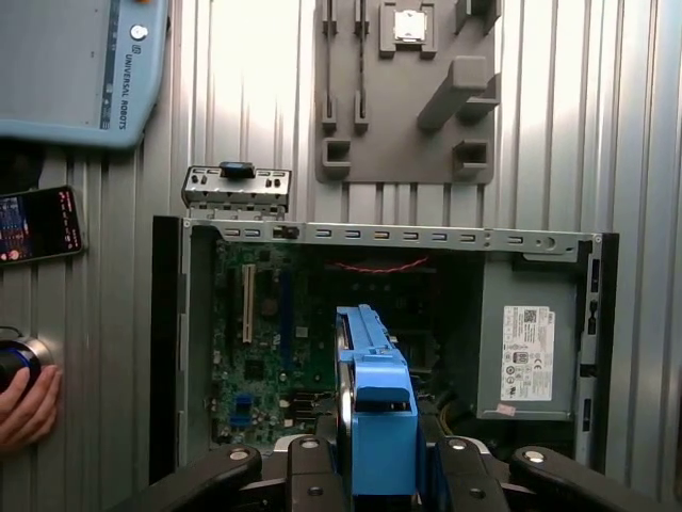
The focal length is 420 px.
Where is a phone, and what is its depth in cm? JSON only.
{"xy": [38, 219], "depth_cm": 46.7}
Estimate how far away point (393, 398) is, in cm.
13.3
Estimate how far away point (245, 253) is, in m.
0.469
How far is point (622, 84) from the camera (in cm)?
49.6
